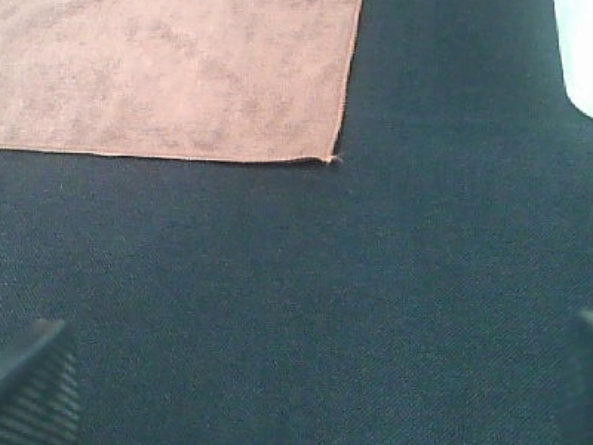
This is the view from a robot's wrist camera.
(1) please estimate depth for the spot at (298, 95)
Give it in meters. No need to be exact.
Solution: Around 0.50 m.
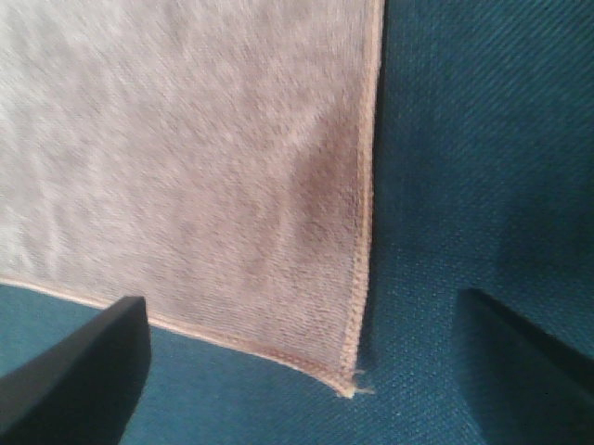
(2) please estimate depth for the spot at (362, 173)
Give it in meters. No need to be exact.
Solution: Around 0.16 m.
